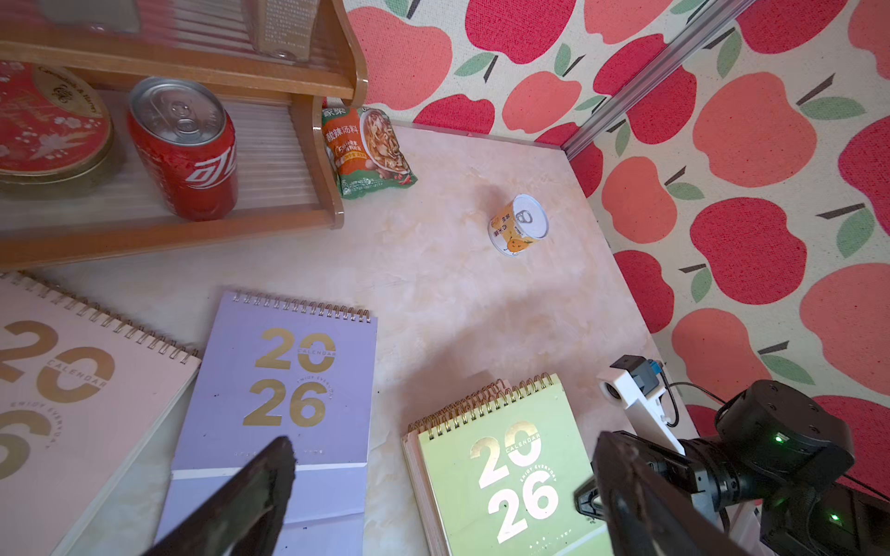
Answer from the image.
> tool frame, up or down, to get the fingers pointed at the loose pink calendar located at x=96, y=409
down
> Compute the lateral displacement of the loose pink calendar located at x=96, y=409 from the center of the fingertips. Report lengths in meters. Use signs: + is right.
-0.243
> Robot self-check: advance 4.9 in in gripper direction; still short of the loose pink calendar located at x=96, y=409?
Nope.
